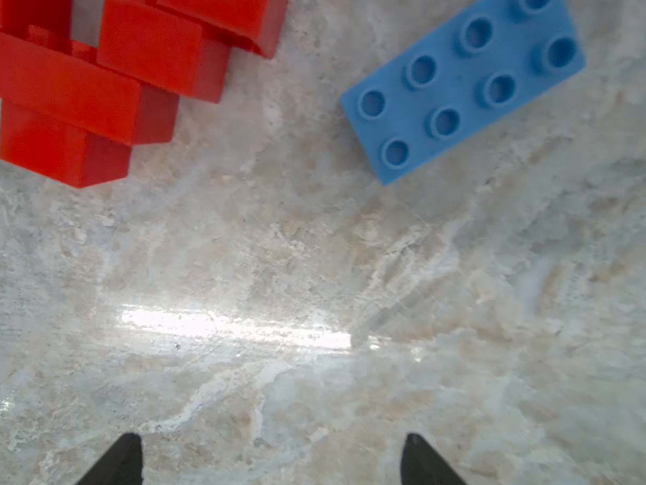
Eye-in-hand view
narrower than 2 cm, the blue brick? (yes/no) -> No.
